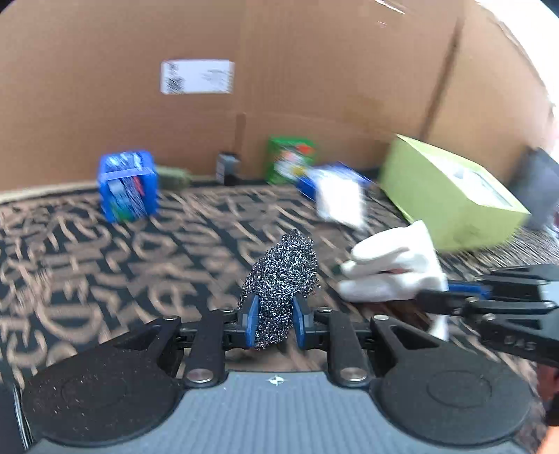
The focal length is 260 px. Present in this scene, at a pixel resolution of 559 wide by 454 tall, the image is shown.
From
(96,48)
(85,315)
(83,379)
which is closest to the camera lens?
(83,379)

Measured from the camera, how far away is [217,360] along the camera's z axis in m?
0.064

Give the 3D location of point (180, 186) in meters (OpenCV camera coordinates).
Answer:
(-0.119, -0.060, 0.301)

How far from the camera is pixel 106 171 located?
219 mm

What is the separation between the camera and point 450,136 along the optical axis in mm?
416

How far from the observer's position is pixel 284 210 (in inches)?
12.21

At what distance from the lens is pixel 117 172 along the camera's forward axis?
21.9 centimetres

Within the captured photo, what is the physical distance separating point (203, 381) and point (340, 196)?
0.291 m

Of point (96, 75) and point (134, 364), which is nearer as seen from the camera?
point (134, 364)

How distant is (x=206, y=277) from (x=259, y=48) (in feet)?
0.854

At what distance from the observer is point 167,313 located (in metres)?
0.175

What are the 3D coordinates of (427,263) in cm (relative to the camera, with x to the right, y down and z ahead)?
(11.9, 2.2, 17.8)

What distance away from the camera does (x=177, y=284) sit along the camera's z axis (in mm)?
197

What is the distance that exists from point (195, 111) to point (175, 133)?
3.7 centimetres

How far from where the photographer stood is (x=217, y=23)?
0.211m

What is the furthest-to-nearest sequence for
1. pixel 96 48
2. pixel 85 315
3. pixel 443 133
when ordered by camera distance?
pixel 443 133 → pixel 96 48 → pixel 85 315

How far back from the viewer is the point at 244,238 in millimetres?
258

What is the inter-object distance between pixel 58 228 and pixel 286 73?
12.69 inches

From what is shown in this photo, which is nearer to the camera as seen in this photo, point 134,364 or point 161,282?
point 134,364

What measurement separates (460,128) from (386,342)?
0.552 metres

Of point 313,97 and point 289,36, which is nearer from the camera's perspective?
point 289,36

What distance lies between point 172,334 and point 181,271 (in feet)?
0.440

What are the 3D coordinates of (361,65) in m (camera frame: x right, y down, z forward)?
(0.118, -0.238, 0.291)
